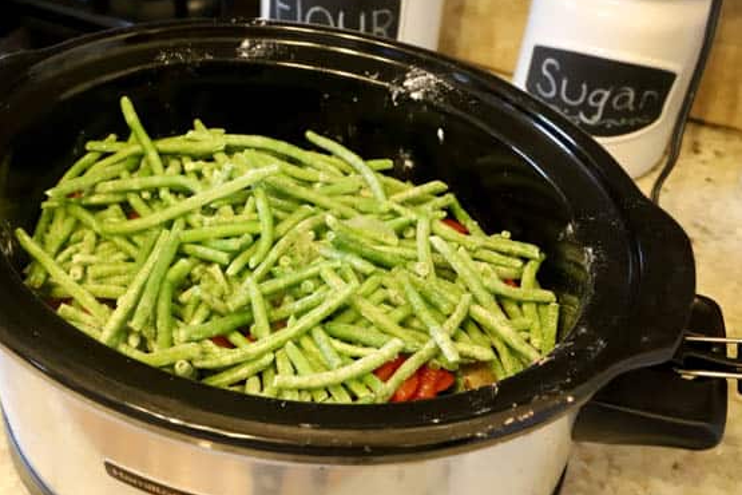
> Longest visible extent of the black chalkboard label at pixel column 599, row 90? No need to be exact.
around 3 inches
> If you measured the pile of green beans with a tape, what would you get along its longest side? No need to be exact.
around 10 inches
> Distance of the slow cooker handle at pixel column 662, row 399 from the lens? No need to be exact.
around 26 inches
> Order the black chalkboard label at pixel column 599, row 90 and the pile of green beans by distance to the camera: which is closest?
the pile of green beans
